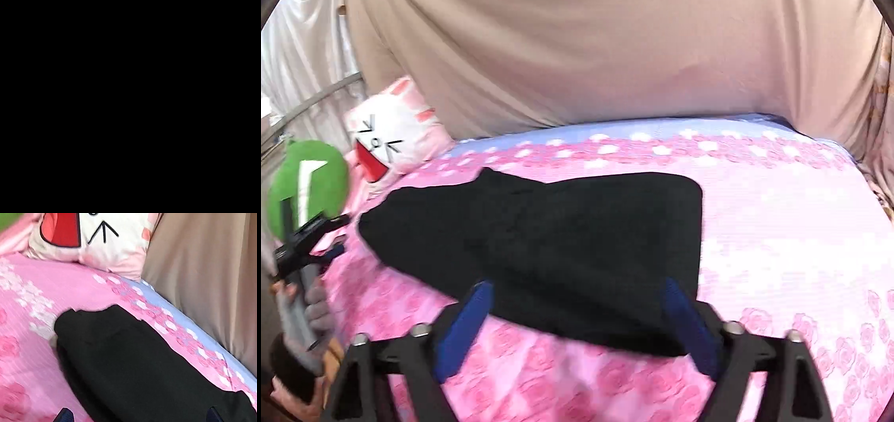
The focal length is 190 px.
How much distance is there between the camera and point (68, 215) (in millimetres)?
390

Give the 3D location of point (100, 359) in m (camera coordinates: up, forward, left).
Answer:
(-0.042, 0.185, 0.029)

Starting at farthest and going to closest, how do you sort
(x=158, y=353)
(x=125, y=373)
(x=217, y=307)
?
(x=217, y=307) → (x=158, y=353) → (x=125, y=373)

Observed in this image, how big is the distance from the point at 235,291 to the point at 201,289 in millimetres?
106

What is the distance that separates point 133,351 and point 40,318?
0.143m

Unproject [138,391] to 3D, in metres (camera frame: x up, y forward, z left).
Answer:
(-0.072, 0.172, -0.010)

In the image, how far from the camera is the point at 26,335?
8.39 inches

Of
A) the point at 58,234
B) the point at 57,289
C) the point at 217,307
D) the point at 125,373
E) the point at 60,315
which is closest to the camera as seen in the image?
the point at 125,373

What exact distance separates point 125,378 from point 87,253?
38.1cm

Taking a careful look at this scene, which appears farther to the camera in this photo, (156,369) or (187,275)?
(187,275)

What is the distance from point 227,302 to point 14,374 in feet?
1.775

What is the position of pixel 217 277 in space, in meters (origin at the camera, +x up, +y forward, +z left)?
(0.126, 0.495, -0.251)

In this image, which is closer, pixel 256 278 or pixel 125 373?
pixel 125 373

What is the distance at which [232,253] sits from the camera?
44.3cm

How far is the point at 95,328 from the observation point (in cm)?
21.9

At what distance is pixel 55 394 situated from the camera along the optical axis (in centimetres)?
17.1

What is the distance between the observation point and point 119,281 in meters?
0.526

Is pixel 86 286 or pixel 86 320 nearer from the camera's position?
pixel 86 320

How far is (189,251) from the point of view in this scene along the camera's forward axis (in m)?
0.521

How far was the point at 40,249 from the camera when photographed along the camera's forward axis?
1.336 feet

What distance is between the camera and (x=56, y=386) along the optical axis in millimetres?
179

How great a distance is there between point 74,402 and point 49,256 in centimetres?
37.5

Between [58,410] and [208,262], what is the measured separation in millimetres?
517
